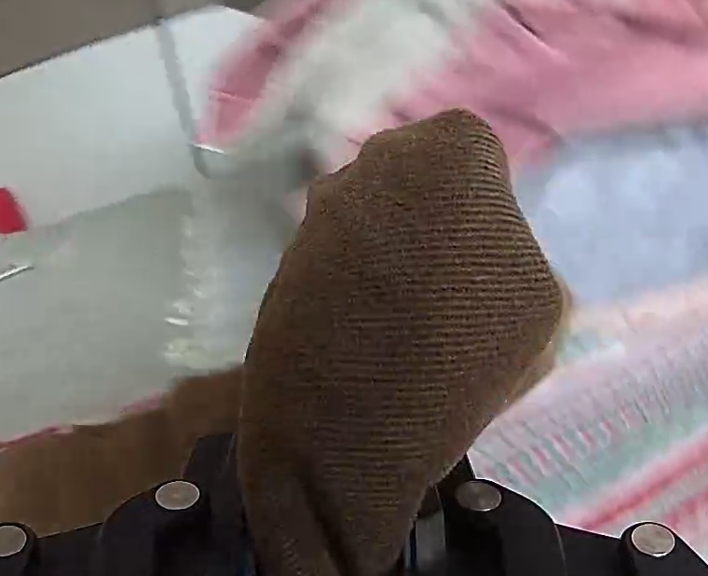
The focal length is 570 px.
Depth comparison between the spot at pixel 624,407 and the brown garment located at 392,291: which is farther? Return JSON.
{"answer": "spot at pixel 624,407"}
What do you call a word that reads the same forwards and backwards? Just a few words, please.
A palindrome
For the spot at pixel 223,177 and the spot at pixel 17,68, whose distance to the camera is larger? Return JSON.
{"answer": "spot at pixel 17,68"}
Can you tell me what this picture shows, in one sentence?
A dark gripper is holding up a piece of brown ribbed fabric, with blurry pink, white, pale blue and striped cloth behind it.
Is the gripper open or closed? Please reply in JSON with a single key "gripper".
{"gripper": "closed"}
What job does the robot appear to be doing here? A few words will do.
Picking up or sorting fabric items
